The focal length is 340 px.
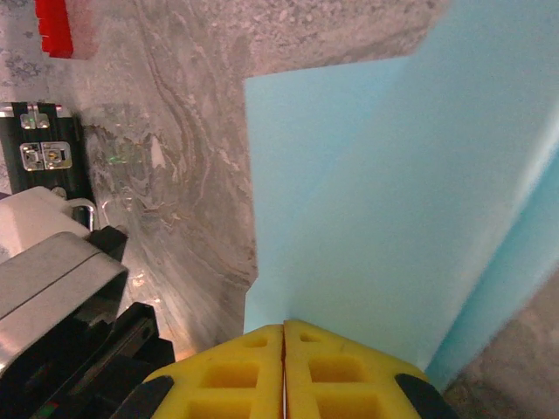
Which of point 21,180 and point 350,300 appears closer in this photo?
point 350,300

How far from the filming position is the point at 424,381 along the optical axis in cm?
6.1

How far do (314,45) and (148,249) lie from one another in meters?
0.19

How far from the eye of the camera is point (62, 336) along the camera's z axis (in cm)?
9.1

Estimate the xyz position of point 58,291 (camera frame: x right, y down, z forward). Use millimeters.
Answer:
(-57, 21, 87)

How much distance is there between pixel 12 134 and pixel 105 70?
15.3 cm

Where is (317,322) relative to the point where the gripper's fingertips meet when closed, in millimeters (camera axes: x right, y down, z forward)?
(9, -4, 2)

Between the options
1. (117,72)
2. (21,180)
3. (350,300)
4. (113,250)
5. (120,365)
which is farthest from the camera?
(21,180)

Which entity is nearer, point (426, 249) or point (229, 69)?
point (426, 249)

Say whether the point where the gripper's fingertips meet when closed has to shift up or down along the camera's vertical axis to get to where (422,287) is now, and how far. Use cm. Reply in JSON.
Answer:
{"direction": "up", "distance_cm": 2.0}

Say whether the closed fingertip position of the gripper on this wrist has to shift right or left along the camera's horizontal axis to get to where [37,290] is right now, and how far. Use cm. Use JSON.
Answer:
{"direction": "left", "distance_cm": 6.2}

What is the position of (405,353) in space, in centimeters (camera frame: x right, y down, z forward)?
(2.7, 3.1, 7.3)

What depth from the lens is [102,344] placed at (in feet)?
0.48

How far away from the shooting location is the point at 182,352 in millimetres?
209

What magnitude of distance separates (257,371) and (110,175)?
0.27 metres

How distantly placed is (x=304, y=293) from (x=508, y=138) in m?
0.06

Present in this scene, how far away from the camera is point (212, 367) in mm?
70

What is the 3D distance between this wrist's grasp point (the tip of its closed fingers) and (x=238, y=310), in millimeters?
49

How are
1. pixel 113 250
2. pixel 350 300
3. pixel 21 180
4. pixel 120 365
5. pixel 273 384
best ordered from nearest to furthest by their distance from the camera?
pixel 273 384 < pixel 350 300 < pixel 113 250 < pixel 120 365 < pixel 21 180

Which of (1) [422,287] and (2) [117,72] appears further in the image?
(2) [117,72]

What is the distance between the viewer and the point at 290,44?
0.09 meters

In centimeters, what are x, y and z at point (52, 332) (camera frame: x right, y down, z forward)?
(-5.7, 3.1, 8.4)

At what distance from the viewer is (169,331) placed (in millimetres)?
224

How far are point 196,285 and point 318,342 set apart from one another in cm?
10.6

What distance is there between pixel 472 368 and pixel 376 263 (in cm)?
2.6

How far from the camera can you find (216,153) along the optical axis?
13.1cm

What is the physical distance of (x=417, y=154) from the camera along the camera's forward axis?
6.4 cm
